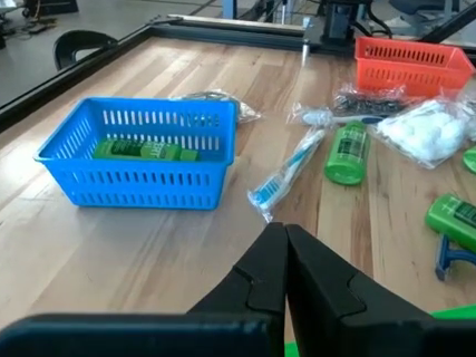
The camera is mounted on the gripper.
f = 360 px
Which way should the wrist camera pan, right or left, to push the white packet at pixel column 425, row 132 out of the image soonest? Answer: Left
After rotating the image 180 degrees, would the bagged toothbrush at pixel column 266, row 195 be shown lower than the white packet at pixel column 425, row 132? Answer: No
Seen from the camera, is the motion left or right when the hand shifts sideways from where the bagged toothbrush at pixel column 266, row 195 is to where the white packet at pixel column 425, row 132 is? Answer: Right
